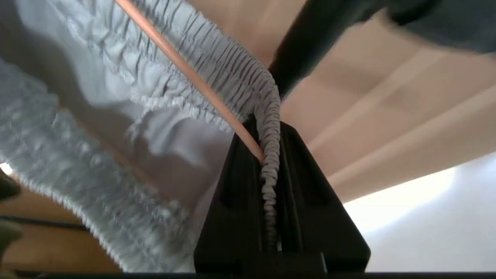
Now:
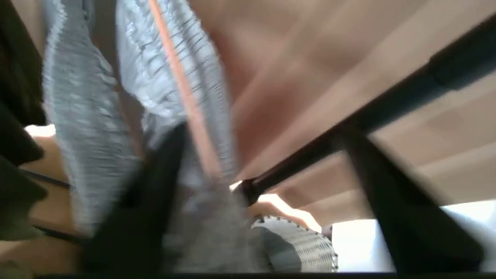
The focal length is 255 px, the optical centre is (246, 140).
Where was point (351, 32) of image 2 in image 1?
[281, 27]
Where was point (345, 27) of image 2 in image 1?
[274, 22]
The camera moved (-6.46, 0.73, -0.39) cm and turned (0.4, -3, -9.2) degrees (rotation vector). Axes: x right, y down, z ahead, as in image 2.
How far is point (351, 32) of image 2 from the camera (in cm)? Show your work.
Match in image 1: (281, 27)
Lens distortion: small
Corrected for the turn = (281, 27) rotated by (-0.4, 3, 9.2) degrees = (312, 36)
Parallax in x = 312 - 351 = -39 px
Pixels from centre = 312 - 246 = 66 px
Depth = (focal length * move right - pixels from centre * move ahead) / parallax = (255 * (-6.46) - 66 * (-0.39)) / (-39) = (-1647.3 - (-25.74)) / (-39) = -1621.56 / (-39) = 41.6 cm
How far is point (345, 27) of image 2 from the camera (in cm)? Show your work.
Match in image 1: (274, 22)
Lens distortion: small
Corrected for the turn = (274, 22) rotated by (-0.4, 3, 9.2) degrees = (306, 30)
Parallax in x = 306 - 345 = -39 px
Pixels from centre = 306 - 246 = 60 px
Depth = (focal length * move right - pixels from centre * move ahead) / parallax = (255 * (-6.46) - 60 * (-0.39)) / (-39) = (-1647.3 - (-23.4)) / (-39) = -1623.9 / (-39) = 41.6 cm
